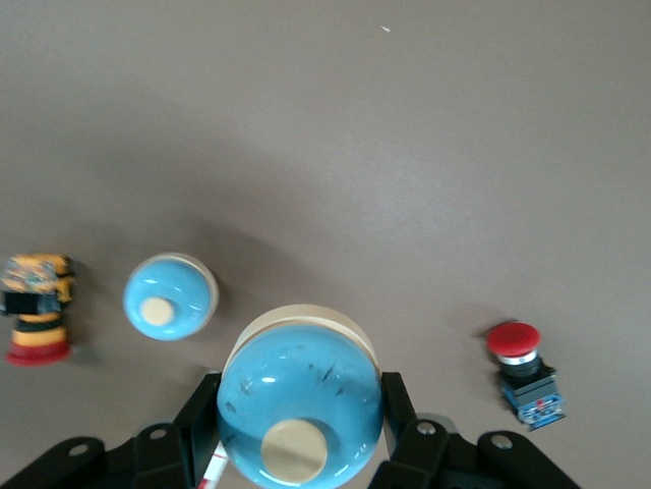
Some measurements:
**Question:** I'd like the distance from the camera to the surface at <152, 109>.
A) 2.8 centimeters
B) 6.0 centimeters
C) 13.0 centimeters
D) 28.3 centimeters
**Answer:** D)

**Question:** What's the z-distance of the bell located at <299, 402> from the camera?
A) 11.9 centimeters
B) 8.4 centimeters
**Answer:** A)

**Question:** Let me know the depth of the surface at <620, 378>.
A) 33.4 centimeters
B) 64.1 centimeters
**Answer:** A)

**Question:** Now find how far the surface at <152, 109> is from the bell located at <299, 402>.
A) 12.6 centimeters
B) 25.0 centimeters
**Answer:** B)

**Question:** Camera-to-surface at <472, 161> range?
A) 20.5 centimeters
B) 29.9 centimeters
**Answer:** B)

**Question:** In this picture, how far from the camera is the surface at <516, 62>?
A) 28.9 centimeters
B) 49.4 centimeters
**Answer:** A)

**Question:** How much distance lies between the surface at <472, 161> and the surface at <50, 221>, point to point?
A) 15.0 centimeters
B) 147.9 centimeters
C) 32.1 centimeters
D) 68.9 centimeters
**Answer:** C)

